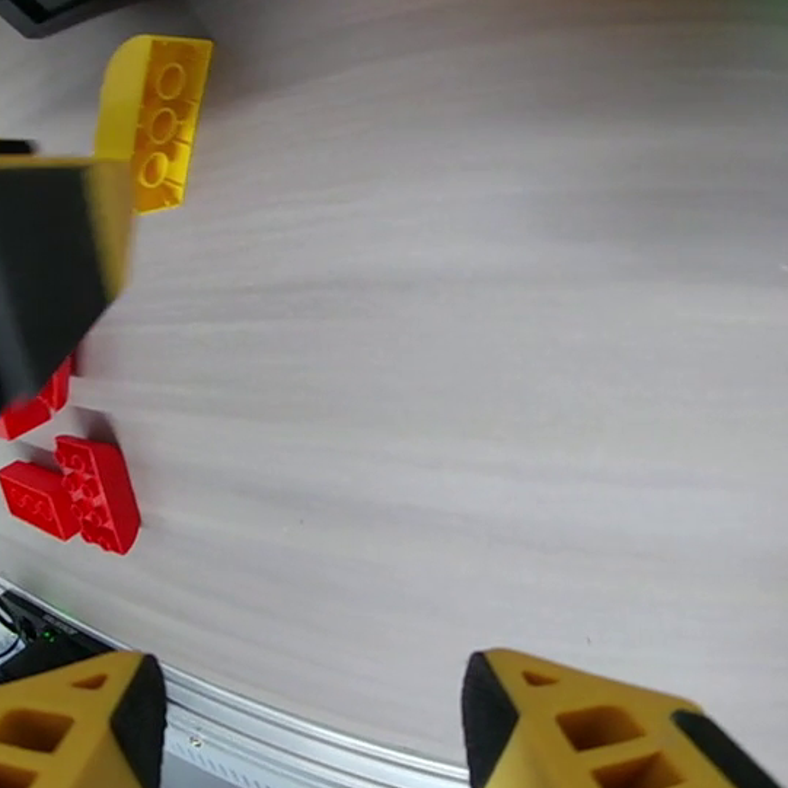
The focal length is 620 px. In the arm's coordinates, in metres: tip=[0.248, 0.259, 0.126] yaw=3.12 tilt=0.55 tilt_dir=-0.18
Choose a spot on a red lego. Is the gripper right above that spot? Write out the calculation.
Red lego: pixel (99, 488)
Spot straight below the gripper: (527, 415)
Offset right in the picture ≈ -0.188 m
Offset up in the picture ≈ -0.076 m
Picture right, in the arm's axes = (cos(yaw), sin(yaw)) = (cos(3.12), sin(3.12)) = (-1.000, 0.022)
Picture up, in the arm's axes = (-sin(yaw), cos(yaw)) = (-0.022, -1.000)
Move = offset right * picture right + offset up * picture up = -0.188 * (-1.000, 0.022) + (-0.076) * (-0.022, -1.000) = (0.190, 0.072) m
New position = tip + move = (0.248, 0.259) + (0.190, 0.072) = (0.438, 0.331) m
Distance to move = sqrt(0.190^2 + 0.072^2) = 0.203 m
Lined up (within 0.02 m)? 0.203 >= 0.02, so no
